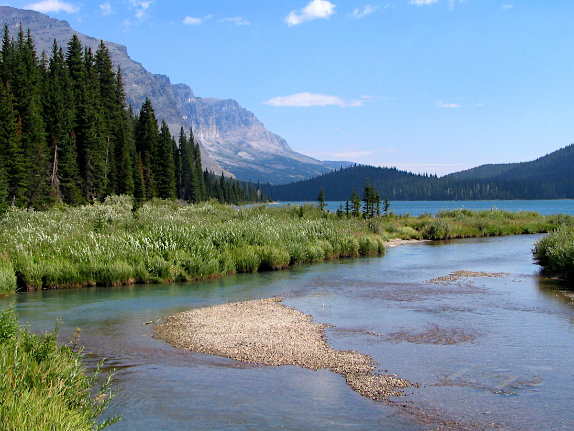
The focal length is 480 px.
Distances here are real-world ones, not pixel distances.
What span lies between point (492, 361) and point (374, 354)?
95.2 inches

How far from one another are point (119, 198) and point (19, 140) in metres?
11.1

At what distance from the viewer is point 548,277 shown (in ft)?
70.2

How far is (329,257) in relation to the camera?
99.2 ft

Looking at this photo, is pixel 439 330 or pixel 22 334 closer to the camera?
pixel 22 334

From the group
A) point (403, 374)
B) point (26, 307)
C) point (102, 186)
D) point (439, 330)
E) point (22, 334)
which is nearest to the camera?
point (22, 334)

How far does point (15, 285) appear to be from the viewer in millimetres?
17875

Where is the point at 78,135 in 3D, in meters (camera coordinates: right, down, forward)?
(-27.65, -10.55, 63.72)

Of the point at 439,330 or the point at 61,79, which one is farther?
the point at 61,79

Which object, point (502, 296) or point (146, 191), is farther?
point (146, 191)

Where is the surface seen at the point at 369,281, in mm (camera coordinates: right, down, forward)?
(3605, 2890, 21141)

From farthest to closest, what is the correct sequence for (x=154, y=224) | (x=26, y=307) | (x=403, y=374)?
(x=154, y=224), (x=26, y=307), (x=403, y=374)

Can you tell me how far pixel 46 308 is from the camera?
1523 centimetres

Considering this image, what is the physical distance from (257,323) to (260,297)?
4361 millimetres

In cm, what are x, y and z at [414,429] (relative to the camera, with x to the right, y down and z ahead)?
(185, 310, 698)

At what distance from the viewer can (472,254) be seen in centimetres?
3272

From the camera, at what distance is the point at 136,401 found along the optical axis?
8.09 metres

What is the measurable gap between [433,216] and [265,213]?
32.3 metres

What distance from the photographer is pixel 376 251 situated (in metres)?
33.6

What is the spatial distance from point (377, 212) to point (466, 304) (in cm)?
3765

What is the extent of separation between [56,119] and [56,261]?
43790 mm

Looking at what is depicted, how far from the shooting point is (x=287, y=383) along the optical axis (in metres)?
8.86

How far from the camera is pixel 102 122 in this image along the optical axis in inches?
2768
